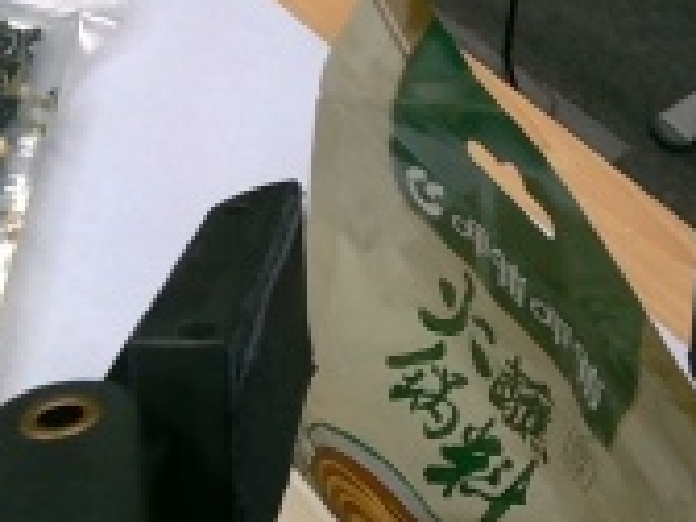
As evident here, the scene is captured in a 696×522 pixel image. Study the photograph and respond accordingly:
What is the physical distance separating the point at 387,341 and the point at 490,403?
0.018m

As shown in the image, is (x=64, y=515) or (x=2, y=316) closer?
(x=64, y=515)

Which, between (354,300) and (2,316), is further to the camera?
(2,316)

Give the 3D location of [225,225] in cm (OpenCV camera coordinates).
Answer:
(-1.2, -0.4, 9.1)

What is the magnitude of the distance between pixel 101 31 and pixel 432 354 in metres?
0.312

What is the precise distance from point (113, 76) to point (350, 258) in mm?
289

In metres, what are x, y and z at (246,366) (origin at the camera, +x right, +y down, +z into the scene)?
(-0.008, 0.008, 0.073)

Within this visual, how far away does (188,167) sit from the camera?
361 millimetres

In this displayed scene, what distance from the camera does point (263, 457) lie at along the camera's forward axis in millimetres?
79

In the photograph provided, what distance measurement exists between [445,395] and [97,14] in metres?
0.316

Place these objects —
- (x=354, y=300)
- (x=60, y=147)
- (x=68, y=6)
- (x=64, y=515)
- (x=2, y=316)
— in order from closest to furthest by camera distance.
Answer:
(x=64, y=515)
(x=354, y=300)
(x=2, y=316)
(x=60, y=147)
(x=68, y=6)

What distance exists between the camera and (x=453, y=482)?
0.139 metres

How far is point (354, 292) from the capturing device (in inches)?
4.95

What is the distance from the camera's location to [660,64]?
1.561 metres

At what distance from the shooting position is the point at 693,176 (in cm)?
138.7

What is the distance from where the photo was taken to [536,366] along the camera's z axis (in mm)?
128

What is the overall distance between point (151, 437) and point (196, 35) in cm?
35.9

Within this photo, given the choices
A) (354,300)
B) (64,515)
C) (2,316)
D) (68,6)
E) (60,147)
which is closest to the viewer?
(64,515)

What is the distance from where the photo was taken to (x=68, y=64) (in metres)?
0.371

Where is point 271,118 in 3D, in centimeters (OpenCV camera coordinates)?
(-3.2, -6.1, 38.4)

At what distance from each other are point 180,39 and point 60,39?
5.3 cm

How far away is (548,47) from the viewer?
1.540m

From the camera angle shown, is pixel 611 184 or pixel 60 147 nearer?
pixel 60 147
